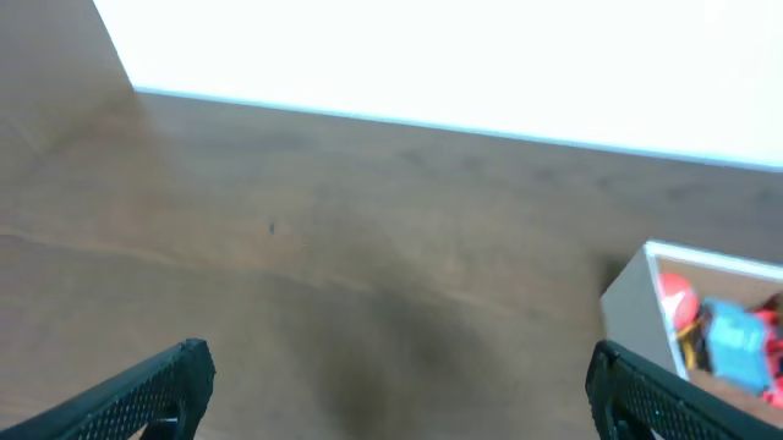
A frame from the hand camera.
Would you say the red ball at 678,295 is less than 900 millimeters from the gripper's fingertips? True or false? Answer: true
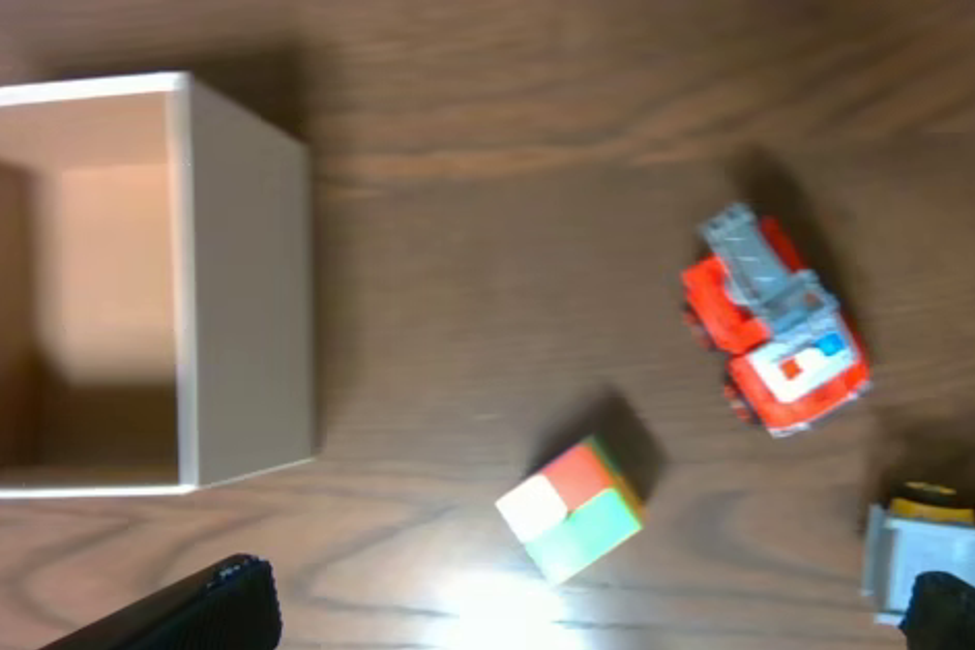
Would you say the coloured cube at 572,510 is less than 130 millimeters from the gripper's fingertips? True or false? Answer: false
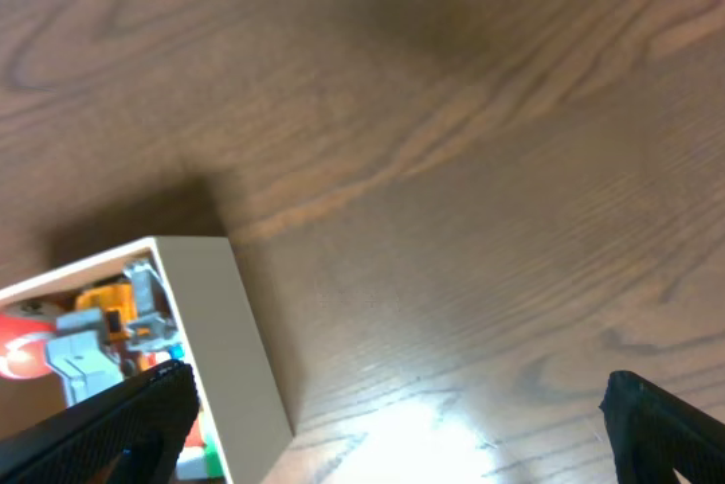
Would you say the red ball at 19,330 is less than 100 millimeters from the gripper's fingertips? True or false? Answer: false
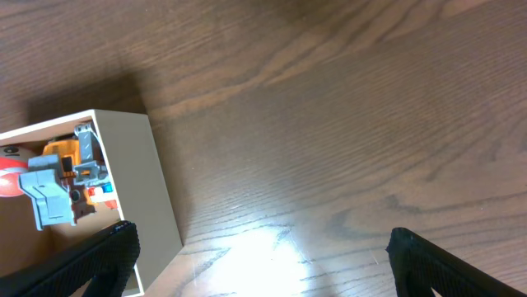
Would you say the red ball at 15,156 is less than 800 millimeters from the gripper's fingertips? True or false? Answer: true
